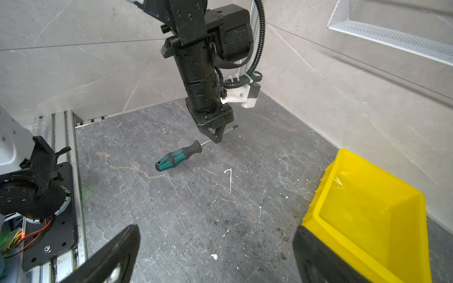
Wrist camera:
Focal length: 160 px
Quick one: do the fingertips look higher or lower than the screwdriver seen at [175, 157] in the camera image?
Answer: lower
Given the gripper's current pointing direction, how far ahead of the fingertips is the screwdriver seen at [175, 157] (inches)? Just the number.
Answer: 9.4
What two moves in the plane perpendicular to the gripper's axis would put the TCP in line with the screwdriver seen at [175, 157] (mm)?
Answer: left by 90, down by 102
